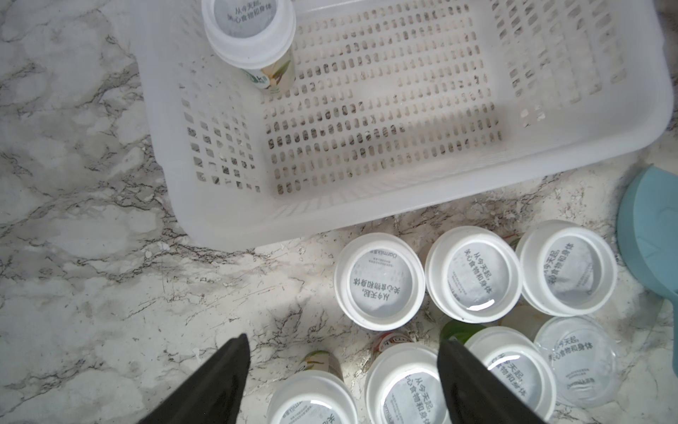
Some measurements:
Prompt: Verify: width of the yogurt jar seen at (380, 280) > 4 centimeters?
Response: yes

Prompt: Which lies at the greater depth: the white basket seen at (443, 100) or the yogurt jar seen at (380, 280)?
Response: I think the white basket.

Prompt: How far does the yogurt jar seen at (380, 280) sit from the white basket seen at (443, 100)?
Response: Around 203 millimeters.

